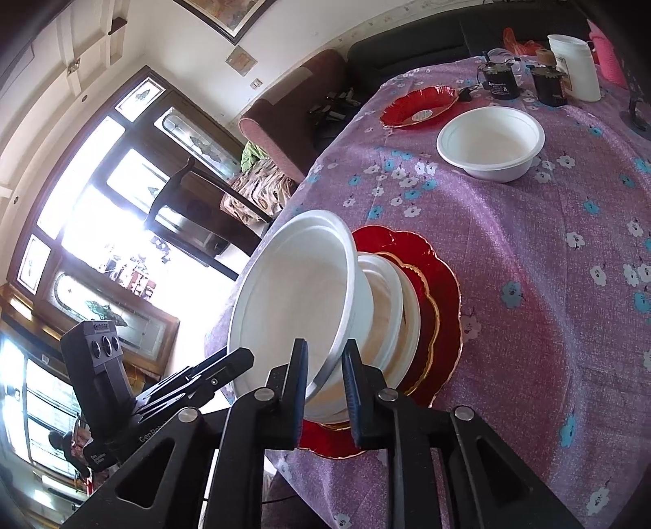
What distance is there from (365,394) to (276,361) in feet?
0.405

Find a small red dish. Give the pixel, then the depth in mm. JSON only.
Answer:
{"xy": [419, 106], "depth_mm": 366}

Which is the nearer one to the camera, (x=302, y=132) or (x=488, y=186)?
(x=488, y=186)

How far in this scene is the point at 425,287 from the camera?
0.183m

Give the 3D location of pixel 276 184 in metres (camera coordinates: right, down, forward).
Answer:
(-0.317, -0.691, 1.670)

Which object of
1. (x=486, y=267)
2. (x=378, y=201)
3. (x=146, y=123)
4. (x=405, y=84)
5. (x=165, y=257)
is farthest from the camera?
(x=165, y=257)

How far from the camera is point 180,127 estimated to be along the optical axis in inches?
92.90

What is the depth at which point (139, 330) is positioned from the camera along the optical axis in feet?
7.702

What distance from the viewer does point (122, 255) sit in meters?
2.610

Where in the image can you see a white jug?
(576,67)

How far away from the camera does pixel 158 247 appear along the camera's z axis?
3.121 m

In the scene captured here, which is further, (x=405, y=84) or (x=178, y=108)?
(x=178, y=108)

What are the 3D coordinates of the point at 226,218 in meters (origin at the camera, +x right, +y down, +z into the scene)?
(-0.403, -0.268, 0.988)

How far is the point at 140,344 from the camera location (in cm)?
231.4

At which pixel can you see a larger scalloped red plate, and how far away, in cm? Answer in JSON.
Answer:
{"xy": [446, 293], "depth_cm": 16.0}

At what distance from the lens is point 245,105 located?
7.477ft

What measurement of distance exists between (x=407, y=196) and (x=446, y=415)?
0.275m

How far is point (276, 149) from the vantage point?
1276 millimetres

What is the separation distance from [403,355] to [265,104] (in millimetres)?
1441

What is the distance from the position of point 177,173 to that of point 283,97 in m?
0.775
